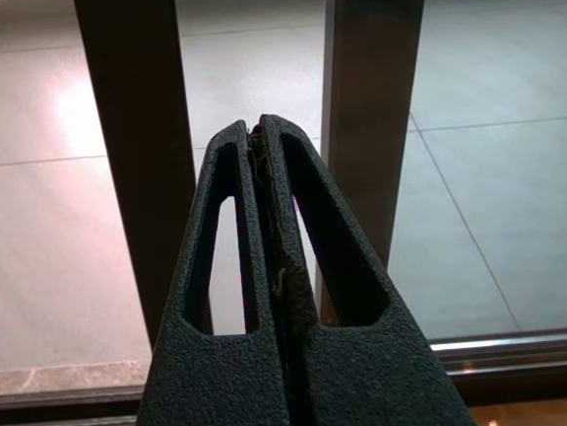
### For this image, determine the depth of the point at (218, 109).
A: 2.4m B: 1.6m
B

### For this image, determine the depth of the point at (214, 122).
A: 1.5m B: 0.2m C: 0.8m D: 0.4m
A

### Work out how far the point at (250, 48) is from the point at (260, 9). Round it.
0.2m

